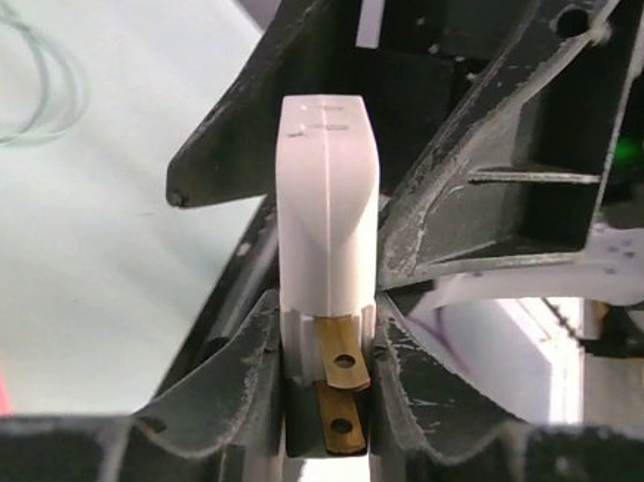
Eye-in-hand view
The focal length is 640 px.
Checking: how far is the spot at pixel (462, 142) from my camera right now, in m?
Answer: roughly 0.146 m
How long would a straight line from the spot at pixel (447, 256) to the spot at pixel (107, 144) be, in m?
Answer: roughly 0.400 m
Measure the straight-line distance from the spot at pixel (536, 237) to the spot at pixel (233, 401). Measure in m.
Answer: roughly 0.126 m
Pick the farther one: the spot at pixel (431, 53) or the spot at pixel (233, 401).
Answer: the spot at pixel (431, 53)
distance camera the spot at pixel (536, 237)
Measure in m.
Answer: roughly 0.184 m
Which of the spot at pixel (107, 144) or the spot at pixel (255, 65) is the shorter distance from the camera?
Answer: the spot at pixel (255, 65)
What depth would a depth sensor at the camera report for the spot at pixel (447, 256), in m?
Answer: roughly 0.158 m
